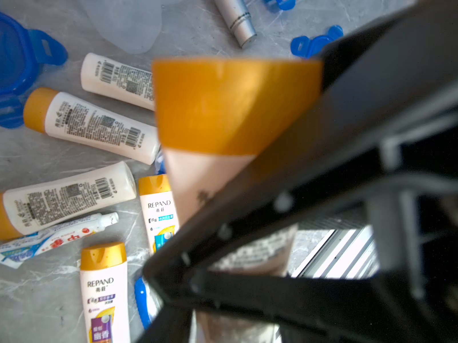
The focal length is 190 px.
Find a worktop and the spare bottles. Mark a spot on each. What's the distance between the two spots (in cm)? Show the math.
Worktop: at (27, 297), depth ≈ 19.0 cm
Spare bottles: at (92, 125), depth ≈ 18.9 cm
Gap in the image plane ≈ 17.3 cm
Depth gap = 19.0 - 18.9 = 0.1 cm
Total distance = sqrt(gap in the image plane^2 + depth gap^2) = sqrt(17.3^2 + 0.1^2) = 17.3 cm
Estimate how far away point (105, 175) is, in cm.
18.9
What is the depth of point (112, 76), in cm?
19.5
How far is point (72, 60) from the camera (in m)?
0.209
